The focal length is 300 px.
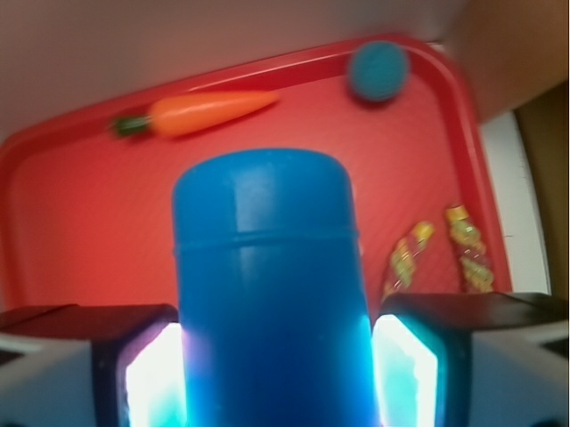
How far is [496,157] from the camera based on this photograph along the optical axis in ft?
0.698

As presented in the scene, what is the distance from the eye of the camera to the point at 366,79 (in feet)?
0.621

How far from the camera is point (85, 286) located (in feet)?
0.749

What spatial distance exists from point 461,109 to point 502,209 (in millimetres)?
83

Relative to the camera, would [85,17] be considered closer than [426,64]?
Yes

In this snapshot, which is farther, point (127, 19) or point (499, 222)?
point (499, 222)

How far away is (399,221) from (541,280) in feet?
0.415

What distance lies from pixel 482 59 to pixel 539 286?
176 mm

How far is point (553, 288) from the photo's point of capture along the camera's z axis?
20.5cm

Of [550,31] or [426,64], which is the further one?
[426,64]

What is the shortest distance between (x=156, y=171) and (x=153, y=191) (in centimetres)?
1.6

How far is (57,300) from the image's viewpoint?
0.231 metres

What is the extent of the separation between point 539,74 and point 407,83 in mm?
89

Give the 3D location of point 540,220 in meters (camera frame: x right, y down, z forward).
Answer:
(0.209, 0.002, 0.210)

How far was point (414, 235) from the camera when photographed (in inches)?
7.94

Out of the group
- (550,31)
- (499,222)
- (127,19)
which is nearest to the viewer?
(550,31)

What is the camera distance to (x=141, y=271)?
0.224 meters

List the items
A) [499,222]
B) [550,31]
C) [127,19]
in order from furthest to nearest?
[499,222] → [127,19] → [550,31]

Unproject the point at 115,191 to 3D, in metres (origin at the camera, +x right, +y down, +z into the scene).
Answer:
(-0.121, -0.020, 0.225)

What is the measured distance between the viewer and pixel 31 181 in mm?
232

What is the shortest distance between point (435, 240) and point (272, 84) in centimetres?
16.4

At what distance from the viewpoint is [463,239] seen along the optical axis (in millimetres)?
195

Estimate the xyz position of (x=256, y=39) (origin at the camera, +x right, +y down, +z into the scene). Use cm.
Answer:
(-0.9, -11.6, 18.7)
